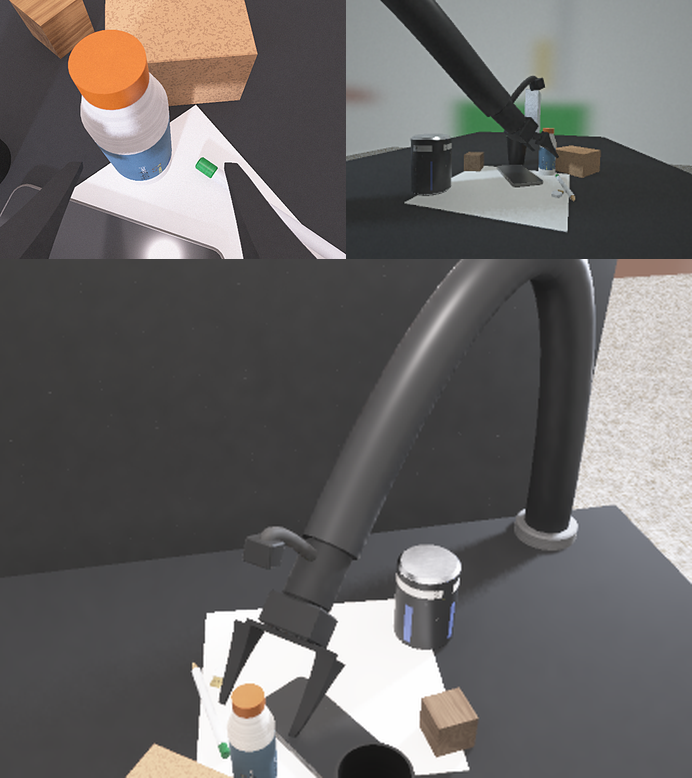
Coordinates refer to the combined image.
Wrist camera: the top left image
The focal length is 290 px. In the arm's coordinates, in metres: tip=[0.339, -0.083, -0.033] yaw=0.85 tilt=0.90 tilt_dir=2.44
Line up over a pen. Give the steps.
Pen: at (292, 223)
Where the gripper would land if it went straight down: (160, 186)
Offset right in the picture ≈ 0.089 m
Offset up in the picture ≈ -0.027 m
Picture right, in the arm's axes = (cos(yaw), sin(yaw)) = (cos(0.85), sin(0.85)) = (0.660, 0.751)
Picture up, in the arm's axes = (-sin(yaw), cos(yaw)) = (-0.751, 0.660)
Move = offset right × picture right + offset up × picture up = 0.089 × (0.660, 0.751) + (-0.027) × (-0.751, 0.660) = (0.079, 0.049) m
New position = tip + move = (0.339, -0.083) + (0.079, 0.049) = (0.418, -0.034) m
Length of the move = √(0.079² + 0.049²) = 0.093 m
Lined up to begin with (within 0.02 m)? 0.093 ≥ 0.02, so no
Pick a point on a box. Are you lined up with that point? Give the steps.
Box: at (191, 45)
Where the gripper would land if it went straight down: (160, 186)
Offset right in the picture ≈ 0.022 m
Offset up in the picture ≈ 0.079 m
Picture right, in the arm's axes = (cos(yaw), sin(yaw)) = (cos(0.85), sin(0.85)) = (0.660, 0.751)
Picture up, in the arm's axes = (-sin(yaw), cos(yaw)) = (-0.751, 0.660)
Move = offset right × picture right + offset up × picture up = 0.022 × (0.660, 0.751) + 0.079 × (-0.751, 0.660) = (-0.045, 0.069) m
New position = tip + move = (0.339, -0.083) + (-0.045, 0.069) = (0.294, -0.014) m
Length of the move = √((-0.045)² + 0.069²) = 0.082 m
Lined up (within 0.02 m)? 0.082 ≥ 0.02, so no
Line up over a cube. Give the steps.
Cube: at (55, 23)
Where the gripper would land if it went straight down: (160, 186)
Offset right in the picture ≈ -0.084 m
Offset up in the picture ≈ 0.126 m
Picture right, in the arm's axes = (cos(yaw), sin(yaw)) = (cos(0.85), sin(0.85)) = (0.660, 0.751)
Picture up, in the arm's axes = (-sin(yaw), cos(yaw)) = (-0.751, 0.660)
Move = offset right × picture right + offset up × picture up = -0.084 × (0.660, 0.751) + 0.126 × (-0.751, 0.660) = (-0.150, 0.020) m
New position = tip + move = (0.339, -0.083) + (-0.150, 0.020) = (0.189, -0.063) m
Length of the move = √((-0.150)² + 0.020²) = 0.151 m
Lined up to begin with (within 0.02 m)? 0.151 ≥ 0.02, so no
